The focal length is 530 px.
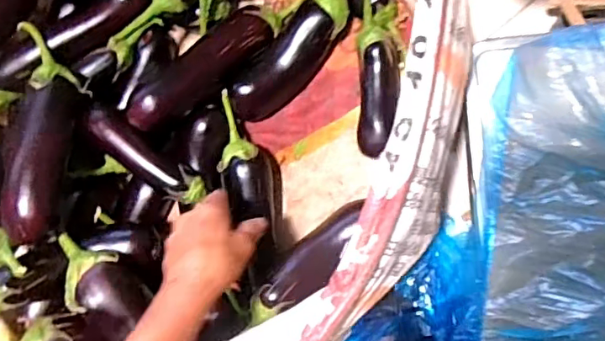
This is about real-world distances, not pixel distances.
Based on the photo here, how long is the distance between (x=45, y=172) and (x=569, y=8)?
551mm

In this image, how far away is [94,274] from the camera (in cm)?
53.7

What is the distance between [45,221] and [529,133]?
0.46m

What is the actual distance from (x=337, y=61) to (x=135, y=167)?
26.1 cm

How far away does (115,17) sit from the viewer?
61.6 cm

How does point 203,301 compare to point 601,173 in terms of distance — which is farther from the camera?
point 203,301

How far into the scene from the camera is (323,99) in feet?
2.09

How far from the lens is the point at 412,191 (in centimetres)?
39.4

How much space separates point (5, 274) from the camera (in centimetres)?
54.5

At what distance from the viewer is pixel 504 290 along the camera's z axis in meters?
0.31

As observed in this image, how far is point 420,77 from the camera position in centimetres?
38.1

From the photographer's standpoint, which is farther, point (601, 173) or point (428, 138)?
point (428, 138)

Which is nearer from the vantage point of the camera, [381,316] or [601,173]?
[601,173]

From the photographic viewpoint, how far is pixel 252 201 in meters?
0.59

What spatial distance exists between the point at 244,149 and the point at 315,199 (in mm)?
106

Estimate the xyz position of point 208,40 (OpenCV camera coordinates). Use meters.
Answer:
(-0.106, -0.149, 0.596)

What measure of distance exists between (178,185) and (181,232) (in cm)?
10.1

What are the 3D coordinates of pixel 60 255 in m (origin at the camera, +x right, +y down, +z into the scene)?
(-0.253, 0.087, 0.574)

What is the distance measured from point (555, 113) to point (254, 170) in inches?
14.33

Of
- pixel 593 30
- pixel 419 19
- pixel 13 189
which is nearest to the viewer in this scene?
pixel 593 30

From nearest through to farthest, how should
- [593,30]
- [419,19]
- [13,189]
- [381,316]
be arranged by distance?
[593,30]
[419,19]
[13,189]
[381,316]

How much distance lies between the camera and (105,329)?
1.735ft

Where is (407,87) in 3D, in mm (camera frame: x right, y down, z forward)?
(79, -62, 384)
